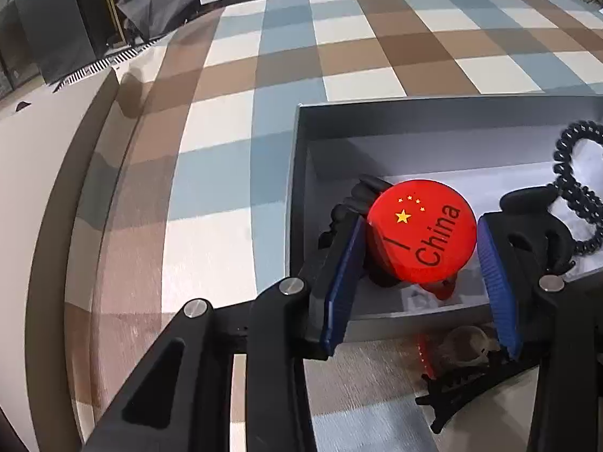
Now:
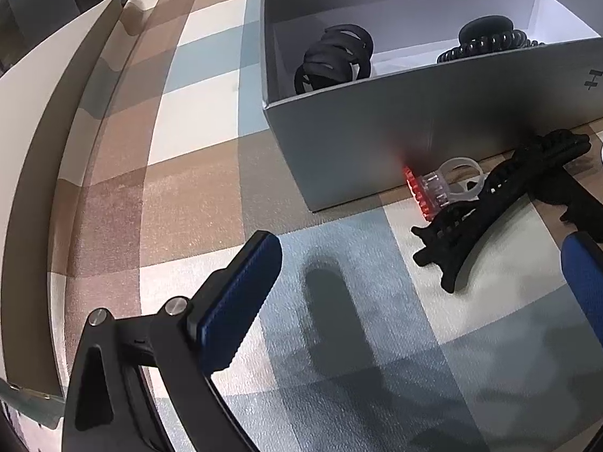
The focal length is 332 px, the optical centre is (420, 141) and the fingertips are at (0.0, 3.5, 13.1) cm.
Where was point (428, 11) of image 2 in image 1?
[468, 146]
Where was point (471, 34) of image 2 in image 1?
[516, 205]
